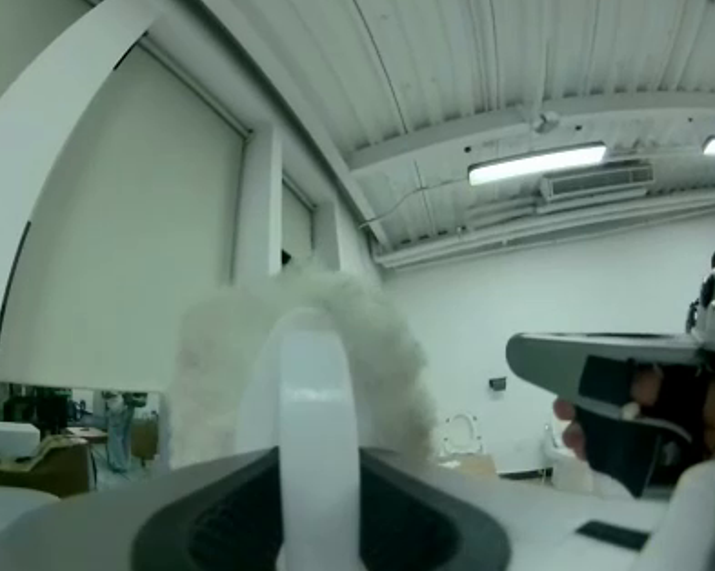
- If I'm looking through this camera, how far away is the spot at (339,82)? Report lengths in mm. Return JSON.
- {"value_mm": 1554}
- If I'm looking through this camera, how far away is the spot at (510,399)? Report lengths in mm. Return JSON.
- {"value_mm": 2517}
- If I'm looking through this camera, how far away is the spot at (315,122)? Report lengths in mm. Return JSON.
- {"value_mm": 1620}
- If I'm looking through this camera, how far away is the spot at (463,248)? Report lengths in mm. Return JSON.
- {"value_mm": 2953}
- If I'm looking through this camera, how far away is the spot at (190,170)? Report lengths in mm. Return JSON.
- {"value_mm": 1013}
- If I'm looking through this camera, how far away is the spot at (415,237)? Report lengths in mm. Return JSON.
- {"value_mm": 3434}
